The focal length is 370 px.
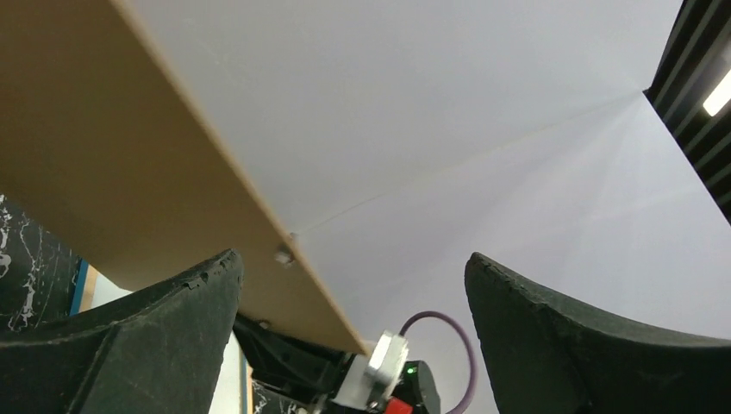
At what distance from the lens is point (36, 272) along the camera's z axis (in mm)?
476

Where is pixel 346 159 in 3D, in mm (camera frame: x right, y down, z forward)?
(-29, -116, 841)

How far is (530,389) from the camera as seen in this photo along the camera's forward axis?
0.093 metres

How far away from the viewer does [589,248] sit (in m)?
0.822

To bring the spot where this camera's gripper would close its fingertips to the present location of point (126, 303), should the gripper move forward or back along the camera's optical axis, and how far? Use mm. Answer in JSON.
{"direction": "back", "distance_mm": 60}

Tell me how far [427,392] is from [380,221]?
2.276 feet

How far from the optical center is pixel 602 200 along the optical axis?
833 millimetres

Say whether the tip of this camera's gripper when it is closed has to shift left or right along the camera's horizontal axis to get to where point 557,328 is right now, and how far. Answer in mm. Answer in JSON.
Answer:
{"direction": "right", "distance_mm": 45}

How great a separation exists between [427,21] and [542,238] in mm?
569

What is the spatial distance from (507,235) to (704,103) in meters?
2.164

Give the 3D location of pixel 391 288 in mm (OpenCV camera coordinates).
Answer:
(87, 206, 986)

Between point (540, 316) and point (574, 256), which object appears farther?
point (574, 256)

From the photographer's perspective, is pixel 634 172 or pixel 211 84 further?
pixel 634 172

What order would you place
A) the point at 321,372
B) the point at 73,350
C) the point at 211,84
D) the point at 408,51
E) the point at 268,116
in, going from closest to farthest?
the point at 73,350 → the point at 321,372 → the point at 211,84 → the point at 408,51 → the point at 268,116

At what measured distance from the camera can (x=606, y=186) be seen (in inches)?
32.90

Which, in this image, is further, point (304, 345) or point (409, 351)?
point (409, 351)

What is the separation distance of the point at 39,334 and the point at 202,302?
0.047m

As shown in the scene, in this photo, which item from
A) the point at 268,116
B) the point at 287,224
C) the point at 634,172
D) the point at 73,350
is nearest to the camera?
the point at 73,350

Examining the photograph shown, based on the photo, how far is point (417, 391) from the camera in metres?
0.357

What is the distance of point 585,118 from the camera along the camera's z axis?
89.0cm

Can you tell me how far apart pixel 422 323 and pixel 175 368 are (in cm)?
89.6

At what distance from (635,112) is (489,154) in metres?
0.331

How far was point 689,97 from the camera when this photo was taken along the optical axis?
2.161 metres

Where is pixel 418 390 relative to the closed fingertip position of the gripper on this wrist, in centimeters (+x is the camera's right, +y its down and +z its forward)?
(6.0, 15.5, 20.7)

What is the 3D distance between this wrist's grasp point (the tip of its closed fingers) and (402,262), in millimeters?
859

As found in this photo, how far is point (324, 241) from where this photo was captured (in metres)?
1.104

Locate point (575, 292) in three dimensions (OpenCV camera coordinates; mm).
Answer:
(476, 181, 812)
